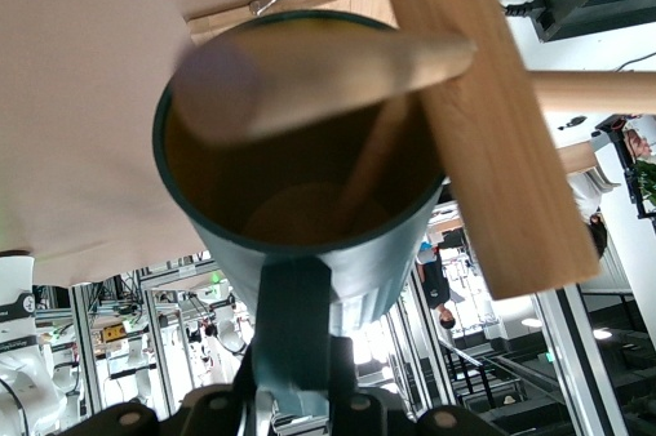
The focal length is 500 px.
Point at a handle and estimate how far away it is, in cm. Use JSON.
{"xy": [527, 232], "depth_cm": 11.7}
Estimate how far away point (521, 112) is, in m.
0.121
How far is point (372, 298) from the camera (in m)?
0.149
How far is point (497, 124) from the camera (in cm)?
12.1
